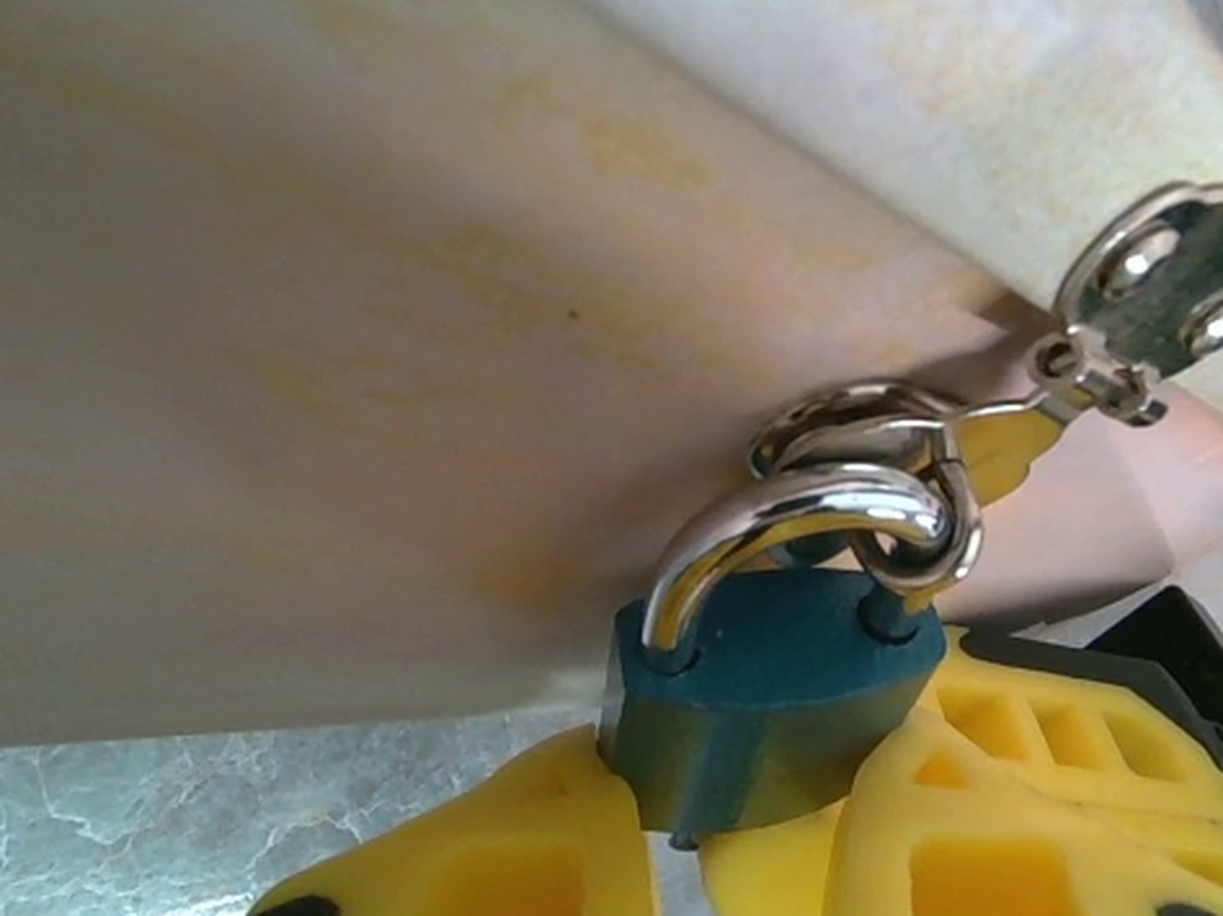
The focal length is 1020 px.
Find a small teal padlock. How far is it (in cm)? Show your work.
Location: (754, 682)
Edge pixels: (615, 635), (936, 663)
Span in pixels = sqrt((936 - 615)^2 + (663 - 635)^2) = 322 px
Real span: about 2.5 cm
Depth = focal length * real span / span in pixels = 1020 * 2.5 / 322 = 7.9 cm
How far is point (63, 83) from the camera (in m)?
0.04
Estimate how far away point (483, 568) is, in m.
0.08
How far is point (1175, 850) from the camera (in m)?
0.11
